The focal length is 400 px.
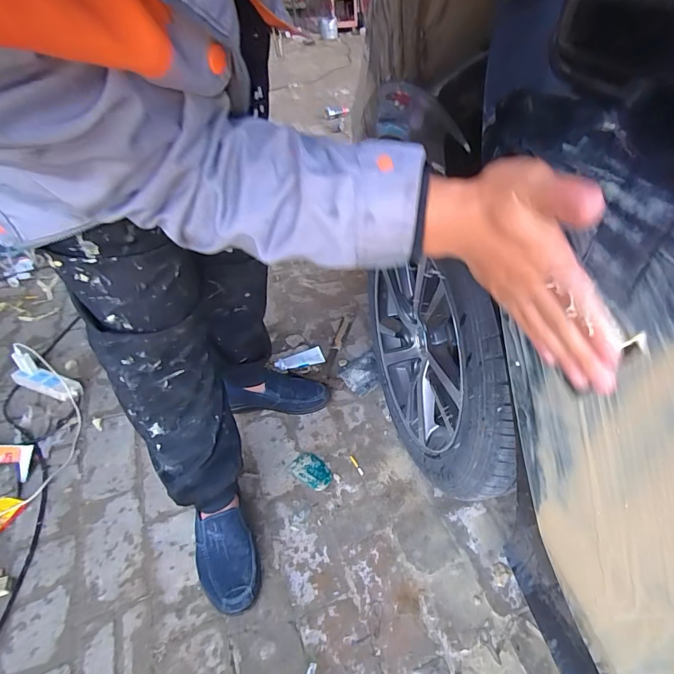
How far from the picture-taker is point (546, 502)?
0.36 metres

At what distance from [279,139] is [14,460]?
0.96 m

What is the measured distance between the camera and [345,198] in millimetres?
317

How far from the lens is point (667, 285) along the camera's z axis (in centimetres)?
21.1

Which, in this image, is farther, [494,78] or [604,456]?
[494,78]

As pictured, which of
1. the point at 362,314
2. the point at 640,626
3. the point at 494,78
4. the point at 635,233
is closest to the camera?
the point at 635,233

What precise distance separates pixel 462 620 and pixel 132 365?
691mm

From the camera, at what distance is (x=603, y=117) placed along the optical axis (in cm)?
24.9

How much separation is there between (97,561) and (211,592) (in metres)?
0.24

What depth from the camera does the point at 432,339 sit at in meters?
0.73

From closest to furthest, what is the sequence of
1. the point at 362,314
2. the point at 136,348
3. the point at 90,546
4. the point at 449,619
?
the point at 136,348 < the point at 449,619 < the point at 90,546 < the point at 362,314

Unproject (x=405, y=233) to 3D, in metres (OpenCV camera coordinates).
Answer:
(0.057, -0.082, 0.322)

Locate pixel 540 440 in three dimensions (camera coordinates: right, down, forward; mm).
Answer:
(191, 97, 348)

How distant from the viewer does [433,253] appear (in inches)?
13.37

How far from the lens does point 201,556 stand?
75.0 cm

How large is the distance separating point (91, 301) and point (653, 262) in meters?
0.58

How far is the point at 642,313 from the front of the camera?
0.23 metres

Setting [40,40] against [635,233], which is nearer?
[40,40]

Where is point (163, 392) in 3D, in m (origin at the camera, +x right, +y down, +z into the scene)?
(-0.242, 0.082, 0.602)

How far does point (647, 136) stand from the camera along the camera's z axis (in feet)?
0.75

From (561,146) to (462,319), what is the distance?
285mm

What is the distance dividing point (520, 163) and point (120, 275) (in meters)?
0.45
